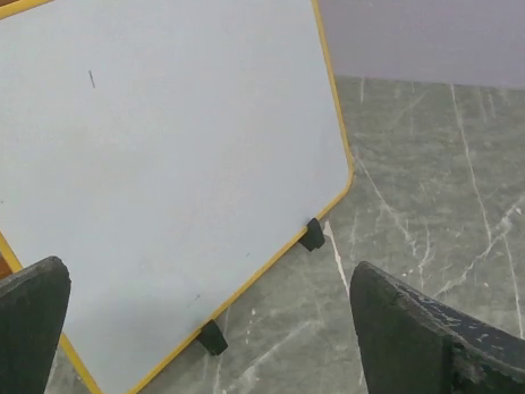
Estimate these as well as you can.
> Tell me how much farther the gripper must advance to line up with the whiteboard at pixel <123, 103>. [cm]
18.8 centimeters
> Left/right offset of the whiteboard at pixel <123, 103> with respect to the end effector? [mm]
left by 67 millimeters
